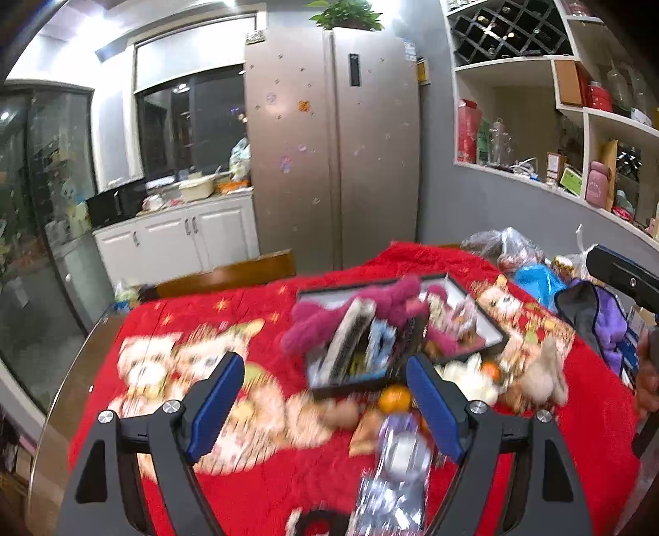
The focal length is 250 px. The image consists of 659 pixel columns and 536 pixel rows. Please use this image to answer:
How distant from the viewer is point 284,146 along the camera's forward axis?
1064mm

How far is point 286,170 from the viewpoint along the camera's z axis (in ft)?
3.69

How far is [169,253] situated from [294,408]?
168.8cm

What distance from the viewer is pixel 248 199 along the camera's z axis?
5.027ft

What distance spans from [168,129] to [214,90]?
49.6 centimetres

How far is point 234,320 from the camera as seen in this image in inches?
17.57

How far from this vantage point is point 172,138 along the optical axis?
1.56 metres

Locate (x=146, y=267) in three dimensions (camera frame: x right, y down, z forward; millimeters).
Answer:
(-1330, -126, 1545)

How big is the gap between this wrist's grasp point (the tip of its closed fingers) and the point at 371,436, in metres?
0.17

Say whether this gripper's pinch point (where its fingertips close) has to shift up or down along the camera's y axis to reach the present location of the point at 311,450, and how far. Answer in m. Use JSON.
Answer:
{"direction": "down", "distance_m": 0.152}

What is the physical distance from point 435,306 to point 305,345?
0.698ft

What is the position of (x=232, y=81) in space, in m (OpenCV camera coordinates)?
(-0.721, -1.591, 1.409)

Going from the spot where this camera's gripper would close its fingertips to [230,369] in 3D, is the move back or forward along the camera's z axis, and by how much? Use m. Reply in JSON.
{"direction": "back", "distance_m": 0.033}

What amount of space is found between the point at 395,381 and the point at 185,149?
7.197 feet

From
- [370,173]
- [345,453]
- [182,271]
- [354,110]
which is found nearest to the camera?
[345,453]

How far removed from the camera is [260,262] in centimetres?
65.6

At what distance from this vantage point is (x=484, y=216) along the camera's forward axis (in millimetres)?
925

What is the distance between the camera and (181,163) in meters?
1.68

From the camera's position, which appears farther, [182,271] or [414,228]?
[182,271]

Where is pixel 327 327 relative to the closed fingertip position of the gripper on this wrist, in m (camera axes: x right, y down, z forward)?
(0.004, 0.020, 0.189)

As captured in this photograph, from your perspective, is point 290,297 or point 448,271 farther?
point 448,271

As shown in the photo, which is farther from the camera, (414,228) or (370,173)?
(414,228)

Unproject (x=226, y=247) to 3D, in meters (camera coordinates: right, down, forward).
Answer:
(-0.676, -0.259, 1.648)

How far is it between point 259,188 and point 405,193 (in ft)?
2.56

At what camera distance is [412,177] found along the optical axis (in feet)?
4.11

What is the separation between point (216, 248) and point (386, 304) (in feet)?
5.13

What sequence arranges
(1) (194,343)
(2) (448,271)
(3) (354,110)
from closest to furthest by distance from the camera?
(1) (194,343), (2) (448,271), (3) (354,110)
